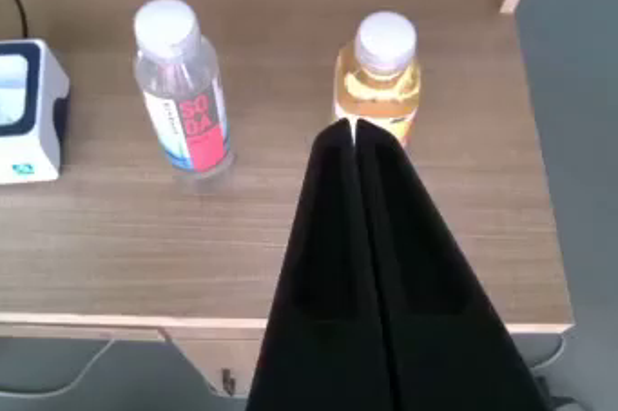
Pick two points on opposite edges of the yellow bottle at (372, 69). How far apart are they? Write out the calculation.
True span ≈ 6.1 cm
Edge pixels: (338, 58), (421, 86)
Apparent span = √((421 - 338)² + (86 - 58)²) = 88 px
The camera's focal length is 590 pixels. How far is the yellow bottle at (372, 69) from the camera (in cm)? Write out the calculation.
Distance from the camera = focal length × true span / apparent span = 590 × 6.1 / 88 = 40.9 cm
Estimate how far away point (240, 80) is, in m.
0.595
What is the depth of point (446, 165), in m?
0.552
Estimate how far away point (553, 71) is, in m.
1.587
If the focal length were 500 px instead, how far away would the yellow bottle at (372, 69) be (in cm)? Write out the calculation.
Distance from the camera = focal length × true span / apparent span = 500 × 6.1 / 88 = 34.7 cm
